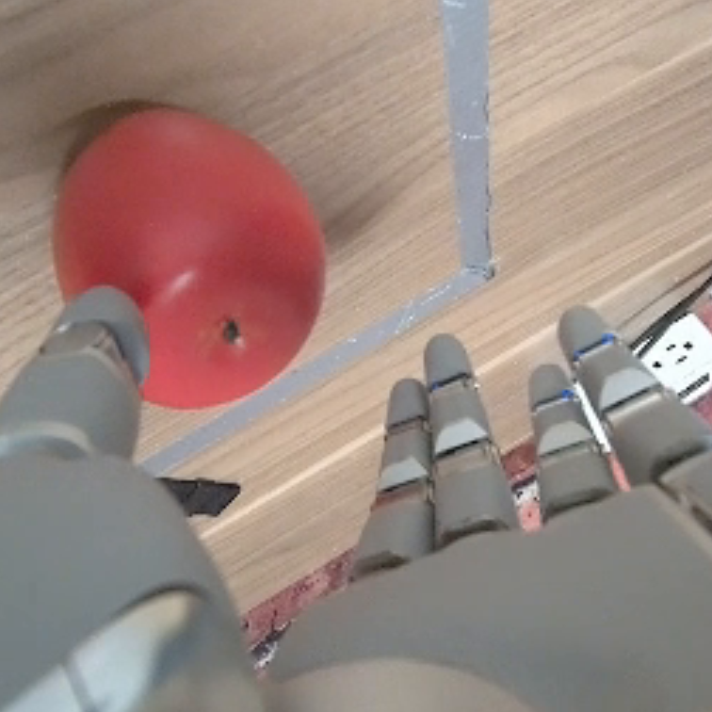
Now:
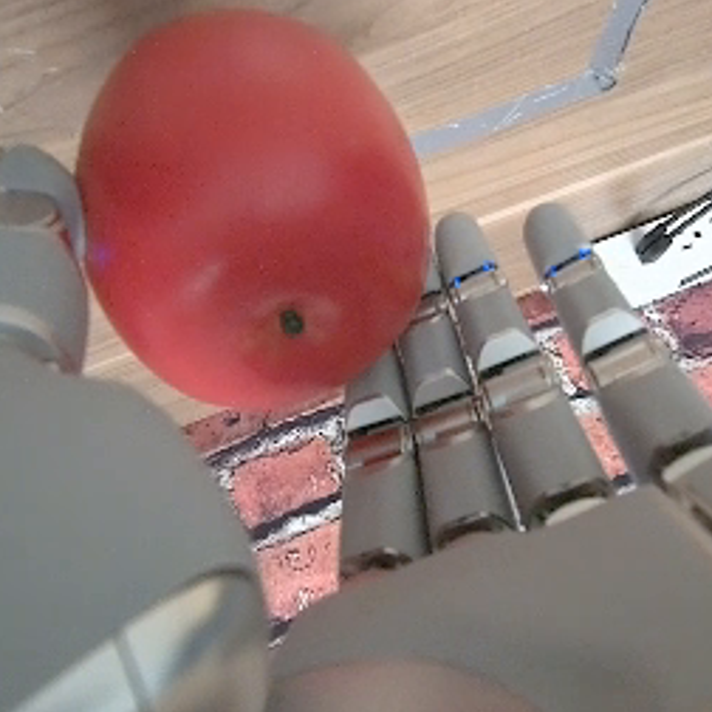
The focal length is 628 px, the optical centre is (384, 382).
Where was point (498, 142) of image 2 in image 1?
[405, 341]
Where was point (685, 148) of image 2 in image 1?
[606, 297]
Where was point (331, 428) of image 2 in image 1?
hidden
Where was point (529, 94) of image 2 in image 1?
[415, 299]
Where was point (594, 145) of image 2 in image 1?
[507, 319]
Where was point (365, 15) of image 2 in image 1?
hidden
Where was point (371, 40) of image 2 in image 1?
hidden
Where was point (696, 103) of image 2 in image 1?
[593, 263]
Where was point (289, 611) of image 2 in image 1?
out of view
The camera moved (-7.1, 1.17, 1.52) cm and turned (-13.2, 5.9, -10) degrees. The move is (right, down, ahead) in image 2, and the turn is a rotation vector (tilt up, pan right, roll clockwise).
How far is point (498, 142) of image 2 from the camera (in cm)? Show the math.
Match in image 1: (405, 341)
Lens distortion: small, but non-square pixels can throw off triangulation
Depth by eye ≈ 32.0 cm
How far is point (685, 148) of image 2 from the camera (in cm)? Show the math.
Match in image 1: (606, 297)
Lens distortion: small, but non-square pixels can throw off triangulation
Depth by eye ≈ 40.7 cm
